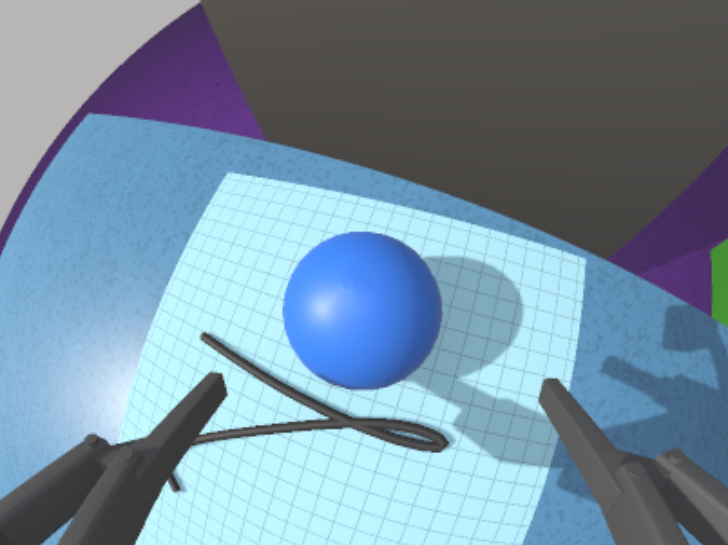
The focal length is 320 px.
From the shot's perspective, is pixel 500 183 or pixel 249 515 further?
pixel 500 183

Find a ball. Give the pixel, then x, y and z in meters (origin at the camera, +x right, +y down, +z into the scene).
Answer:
[363,310], at (0.000, 0.013, 0.110)

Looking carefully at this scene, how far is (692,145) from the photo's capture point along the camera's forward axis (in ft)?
0.89

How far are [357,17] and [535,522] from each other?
63.8 centimetres

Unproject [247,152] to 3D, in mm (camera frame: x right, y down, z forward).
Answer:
(-100, -100, 248)

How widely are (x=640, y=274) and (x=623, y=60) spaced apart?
1.13 meters

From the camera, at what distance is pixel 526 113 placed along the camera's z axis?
0.43 metres

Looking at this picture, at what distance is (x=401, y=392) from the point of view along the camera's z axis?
0.536 feet

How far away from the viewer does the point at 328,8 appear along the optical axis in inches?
16.23

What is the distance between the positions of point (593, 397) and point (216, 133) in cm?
36.5

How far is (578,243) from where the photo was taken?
25.12 inches

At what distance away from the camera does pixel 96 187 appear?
280 mm

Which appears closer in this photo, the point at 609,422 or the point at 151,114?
the point at 609,422

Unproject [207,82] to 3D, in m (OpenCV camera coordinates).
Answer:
(-1.184, -1.382, 1.895)

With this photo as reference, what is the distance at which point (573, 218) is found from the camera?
1.905 ft

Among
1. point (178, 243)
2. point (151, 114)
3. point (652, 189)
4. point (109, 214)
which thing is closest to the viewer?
point (178, 243)

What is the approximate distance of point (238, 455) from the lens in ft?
0.53
